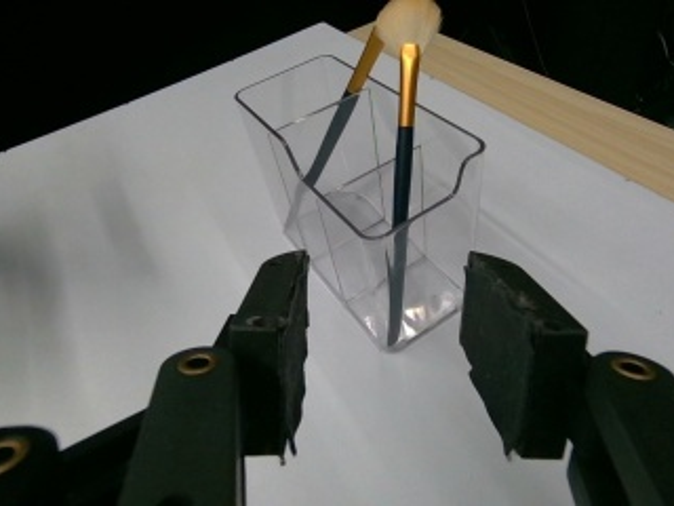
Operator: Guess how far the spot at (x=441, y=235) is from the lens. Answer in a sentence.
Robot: The range from the camera to the spot at (x=441, y=235) is 0.19 m.
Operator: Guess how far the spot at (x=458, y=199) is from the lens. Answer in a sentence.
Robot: The range from the camera to the spot at (x=458, y=199) is 0.19 m.
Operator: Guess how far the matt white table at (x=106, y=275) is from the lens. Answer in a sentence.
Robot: The range from the camera to the matt white table at (x=106, y=275) is 0.31 m.
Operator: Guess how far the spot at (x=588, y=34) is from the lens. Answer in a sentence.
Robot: The range from the camera to the spot at (x=588, y=34) is 1.18 m.
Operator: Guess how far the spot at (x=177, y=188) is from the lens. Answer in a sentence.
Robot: The range from the camera to the spot at (x=177, y=188) is 0.37 m.
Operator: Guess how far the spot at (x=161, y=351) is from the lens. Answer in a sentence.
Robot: The range from the camera to the spot at (x=161, y=351) is 0.26 m.
